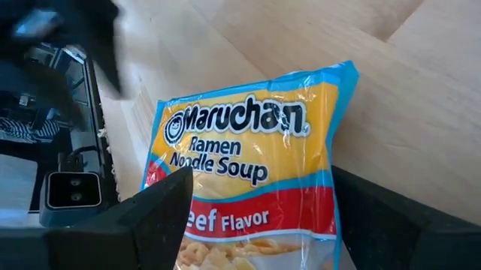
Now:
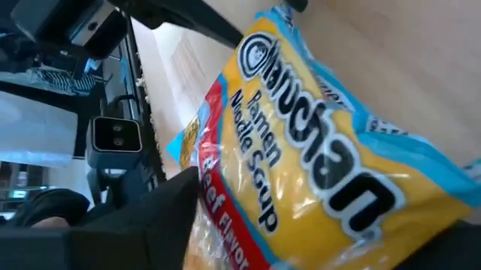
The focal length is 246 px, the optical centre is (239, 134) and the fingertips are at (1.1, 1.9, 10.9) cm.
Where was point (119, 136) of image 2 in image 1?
[76, 191]
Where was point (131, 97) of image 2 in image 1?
[92, 148]
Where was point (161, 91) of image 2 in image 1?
[123, 142]
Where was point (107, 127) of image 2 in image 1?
[64, 183]
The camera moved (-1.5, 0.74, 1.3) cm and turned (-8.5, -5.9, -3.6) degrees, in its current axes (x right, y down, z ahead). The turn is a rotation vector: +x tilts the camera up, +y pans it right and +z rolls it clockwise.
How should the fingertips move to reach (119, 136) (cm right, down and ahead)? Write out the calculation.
In image 1: (76, 191)
Lens distortion: small
Without the rotation = (76, 191) rotated by (8.5, 5.9, 3.6) degrees = (111, 143)
Parallax in x = 111 - 119 = -8 px, too small to triangulate
Estimated depth ≈ 23.7 cm
Right of the camera = (x - centre x) * depth / focal length = (119 - 239) * 23.7 / 246 = -11.6 cm
Down from the camera = (y - centre y) * depth / focal length = (136 - 134) * 23.7 / 246 = 0.2 cm
Offset = (right, down, depth) - fingertips = (-11.6, 0.2, 23.7) - (1.1, 1.9, 10.9) = (-12.7, -1.7, 12.8) cm
If I closed now, would that point be between the fingertips? no
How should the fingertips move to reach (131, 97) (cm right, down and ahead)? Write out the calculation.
In image 1: (92, 148)
Lens distortion: small
Without the rotation = (92, 148) rotated by (8.5, 5.9, 3.6) degrees = (124, 104)
Parallax in x = 124 - 131 = -7 px, too small to triangulate
Estimated depth ≈ 31.4 cm
Right of the camera = (x - centre x) * depth / focal length = (131 - 239) * 31.4 / 246 = -13.8 cm
Down from the camera = (y - centre y) * depth / focal length = (97 - 134) * 31.4 / 246 = -4.7 cm
Offset = (right, down, depth) - fingertips = (-13.8, -4.7, 31.4) - (1.1, 1.9, 10.9) = (-14.9, -6.6, 20.5) cm
If I closed now, would that point be between the fingertips? no
